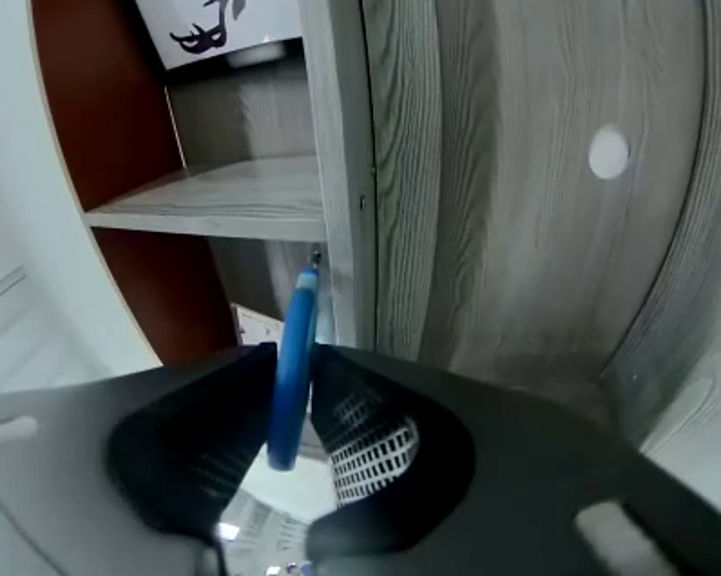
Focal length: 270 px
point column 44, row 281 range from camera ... 71.9 cm.
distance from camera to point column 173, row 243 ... 25.0 cm.
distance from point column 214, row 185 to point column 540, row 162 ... 27.0 cm.
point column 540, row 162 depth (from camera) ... 20.8 cm.
